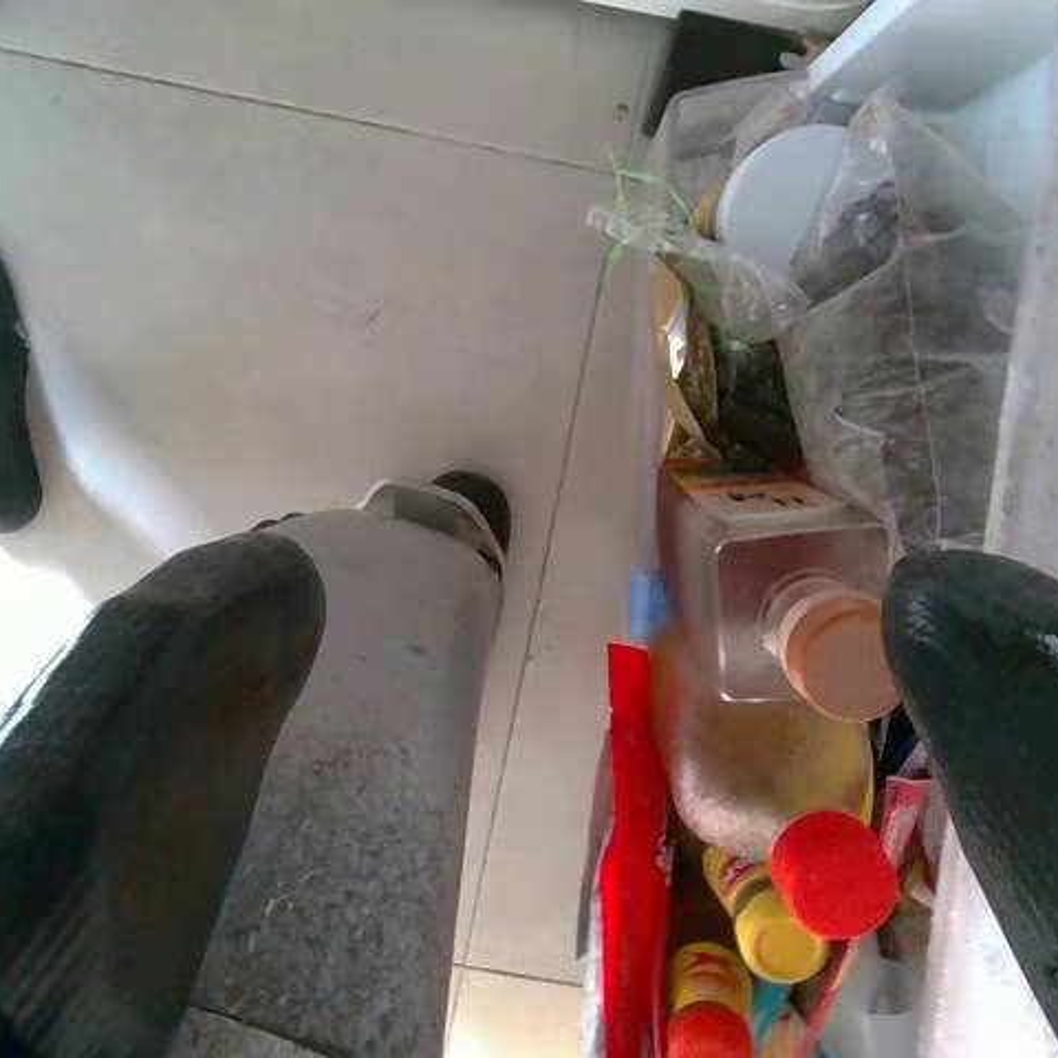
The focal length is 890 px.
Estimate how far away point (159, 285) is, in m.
0.588
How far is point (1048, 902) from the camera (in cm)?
7.5
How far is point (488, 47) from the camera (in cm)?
56.0
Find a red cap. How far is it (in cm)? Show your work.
Pixel: (704, 1030)
Opposite edges: (668, 1030), (748, 1030)
Size in pixels = 748 - 668 = 80 px
Physical size ≈ 3.1 cm
Depth = focal length * physical size / size in pixels = 890 * 3.1 / 80 = 34.5 cm
